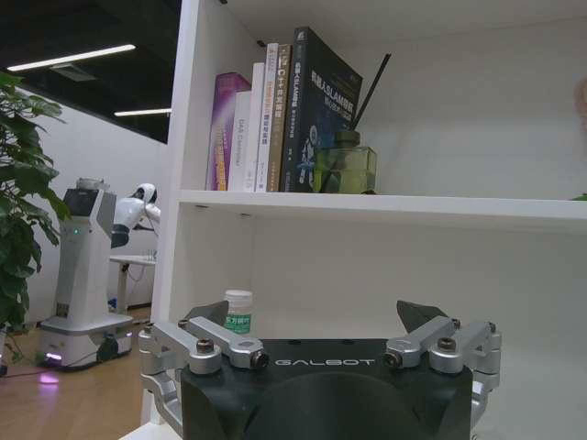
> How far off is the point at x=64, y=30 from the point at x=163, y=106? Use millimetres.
1924 mm
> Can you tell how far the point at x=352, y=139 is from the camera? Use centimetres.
55.5 cm
